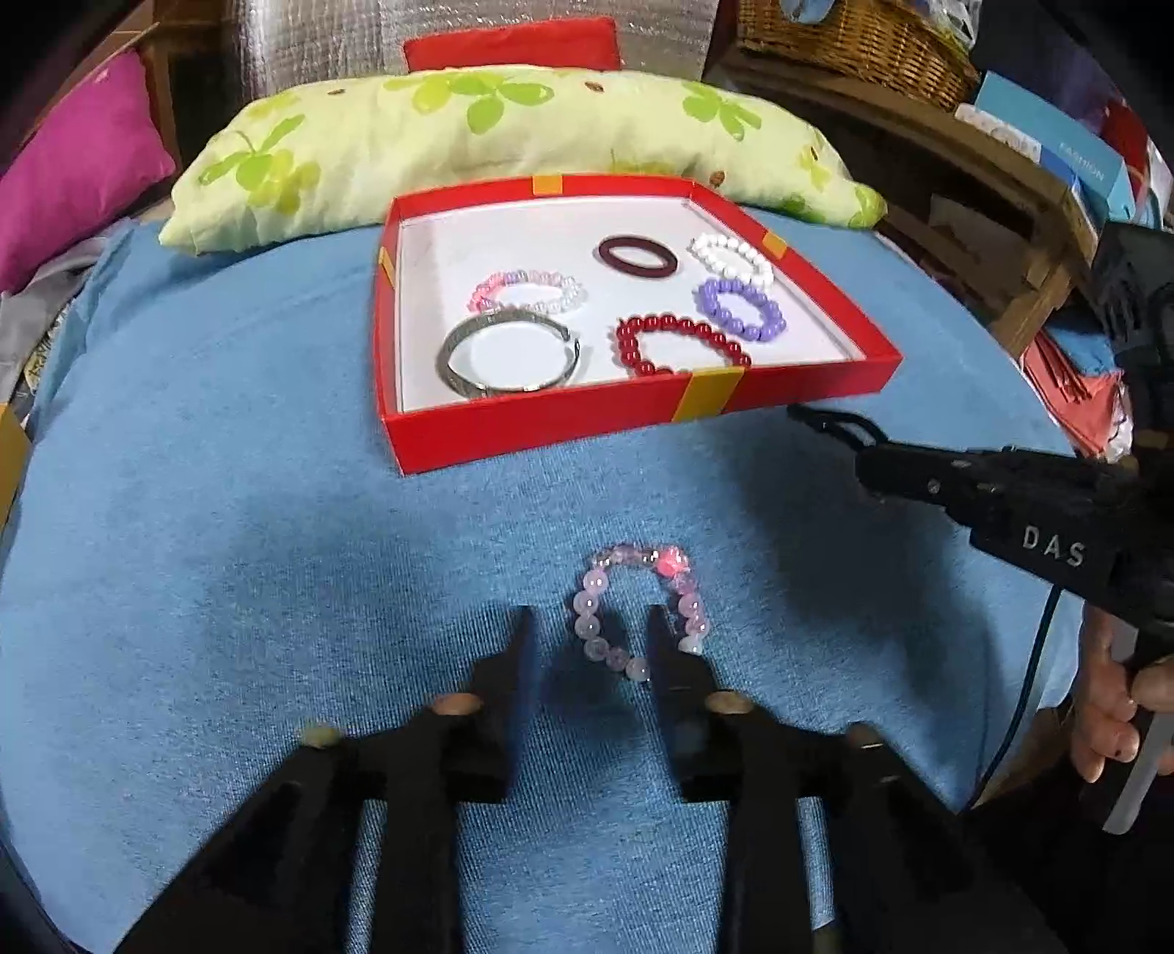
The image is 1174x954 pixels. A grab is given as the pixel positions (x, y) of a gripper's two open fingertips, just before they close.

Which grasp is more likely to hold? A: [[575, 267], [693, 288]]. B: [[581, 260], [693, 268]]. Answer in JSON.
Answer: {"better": "B", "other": "slips"}

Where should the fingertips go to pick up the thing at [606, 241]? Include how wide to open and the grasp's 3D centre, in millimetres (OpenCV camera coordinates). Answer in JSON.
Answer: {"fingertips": [[581, 252], [692, 273]], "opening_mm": 74, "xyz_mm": [33, -158, 263]}

